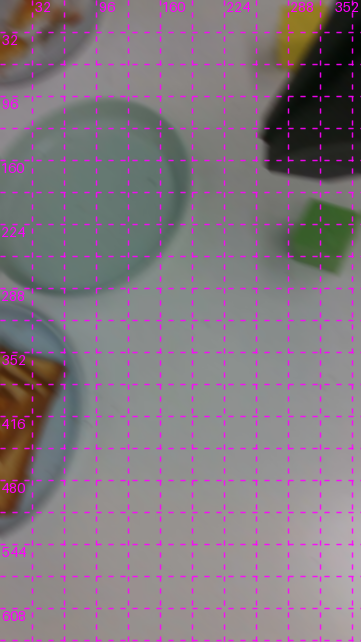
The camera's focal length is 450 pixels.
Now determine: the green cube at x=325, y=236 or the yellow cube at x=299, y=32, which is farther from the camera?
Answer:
The yellow cube
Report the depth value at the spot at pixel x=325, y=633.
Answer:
~27.7 cm
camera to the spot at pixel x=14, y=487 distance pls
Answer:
~33.5 cm
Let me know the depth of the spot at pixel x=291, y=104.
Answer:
~9.8 cm
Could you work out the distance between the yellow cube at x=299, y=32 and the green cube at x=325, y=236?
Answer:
~17.6 cm
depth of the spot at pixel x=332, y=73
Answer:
~8.5 cm
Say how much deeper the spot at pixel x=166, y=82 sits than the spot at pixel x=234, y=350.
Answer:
~8.3 cm
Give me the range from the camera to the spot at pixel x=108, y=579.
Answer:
~32.0 cm
